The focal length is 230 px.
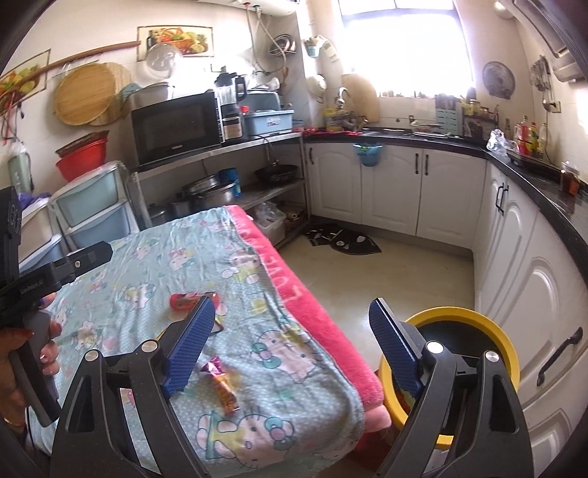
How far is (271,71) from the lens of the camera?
4.955 feet

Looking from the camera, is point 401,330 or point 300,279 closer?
point 401,330

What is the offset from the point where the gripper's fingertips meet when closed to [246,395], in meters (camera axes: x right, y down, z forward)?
(-0.058, 0.153, 0.096)

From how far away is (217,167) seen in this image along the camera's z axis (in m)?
1.456

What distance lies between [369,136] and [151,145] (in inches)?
47.24

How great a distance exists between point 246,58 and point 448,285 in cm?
213.6

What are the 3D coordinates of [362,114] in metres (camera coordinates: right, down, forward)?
(0.594, -1.060, 1.614)

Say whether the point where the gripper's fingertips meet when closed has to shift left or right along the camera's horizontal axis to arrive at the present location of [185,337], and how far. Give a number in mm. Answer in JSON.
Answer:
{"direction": "left", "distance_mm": 46}

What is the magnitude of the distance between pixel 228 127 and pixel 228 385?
1.194 meters

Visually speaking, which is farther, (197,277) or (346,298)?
(346,298)

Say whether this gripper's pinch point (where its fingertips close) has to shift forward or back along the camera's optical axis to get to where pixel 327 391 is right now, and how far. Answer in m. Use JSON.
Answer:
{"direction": "forward", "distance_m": 0.095}

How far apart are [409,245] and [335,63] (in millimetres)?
1690

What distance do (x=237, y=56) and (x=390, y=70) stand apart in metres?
1.250

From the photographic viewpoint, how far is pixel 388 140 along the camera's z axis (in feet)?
3.854

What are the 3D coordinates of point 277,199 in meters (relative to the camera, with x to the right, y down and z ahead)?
(-0.117, -0.325, 1.753)

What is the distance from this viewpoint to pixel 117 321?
332mm

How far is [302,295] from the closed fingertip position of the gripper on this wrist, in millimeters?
264

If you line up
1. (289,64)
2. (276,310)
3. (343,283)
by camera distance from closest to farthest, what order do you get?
(276,310) → (343,283) → (289,64)

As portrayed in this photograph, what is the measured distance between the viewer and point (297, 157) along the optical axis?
5.348ft

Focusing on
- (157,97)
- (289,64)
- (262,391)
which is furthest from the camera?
(289,64)

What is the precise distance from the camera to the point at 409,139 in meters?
1.094

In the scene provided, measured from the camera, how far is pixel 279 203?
5.668 feet

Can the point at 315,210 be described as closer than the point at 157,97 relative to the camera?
No

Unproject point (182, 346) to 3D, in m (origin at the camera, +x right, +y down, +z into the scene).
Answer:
(-0.044, 0.043, 0.076)

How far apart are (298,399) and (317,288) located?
100.1 centimetres

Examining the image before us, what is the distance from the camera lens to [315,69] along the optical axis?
5.142 feet

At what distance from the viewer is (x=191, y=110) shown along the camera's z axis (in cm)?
78.6
